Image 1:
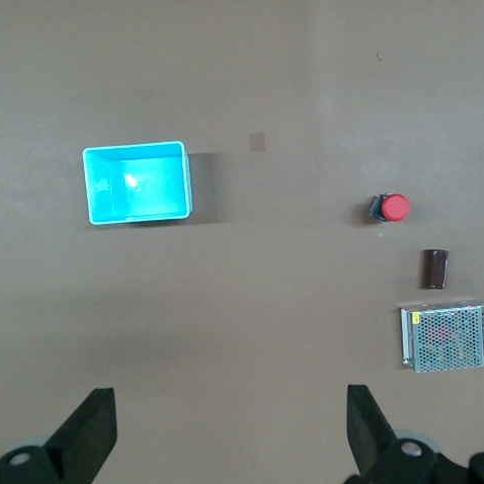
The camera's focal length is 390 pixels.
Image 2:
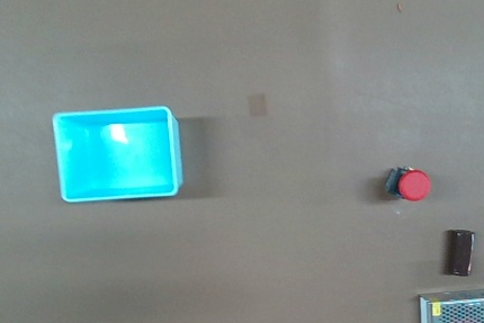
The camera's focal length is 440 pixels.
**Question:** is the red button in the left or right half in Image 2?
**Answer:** Right.

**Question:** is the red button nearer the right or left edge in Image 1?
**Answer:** Right.

